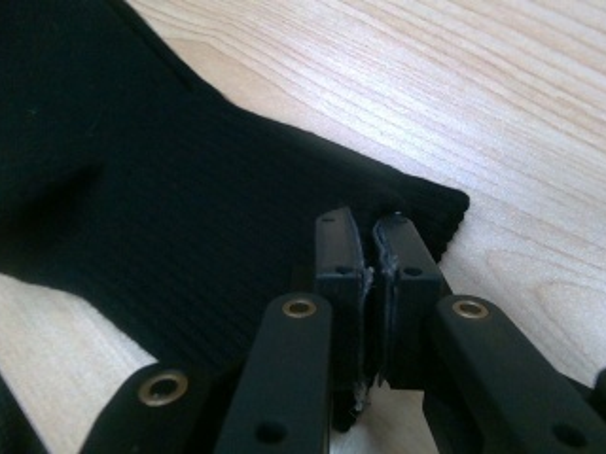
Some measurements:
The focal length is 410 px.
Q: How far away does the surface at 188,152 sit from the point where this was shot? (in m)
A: 0.139 m
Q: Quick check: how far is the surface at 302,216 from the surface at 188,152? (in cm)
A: 5.2 cm
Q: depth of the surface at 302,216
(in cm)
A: 11.0 cm
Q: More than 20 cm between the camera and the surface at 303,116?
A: No
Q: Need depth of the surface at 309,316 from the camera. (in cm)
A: 6.8 cm
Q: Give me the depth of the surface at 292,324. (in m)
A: 0.066 m
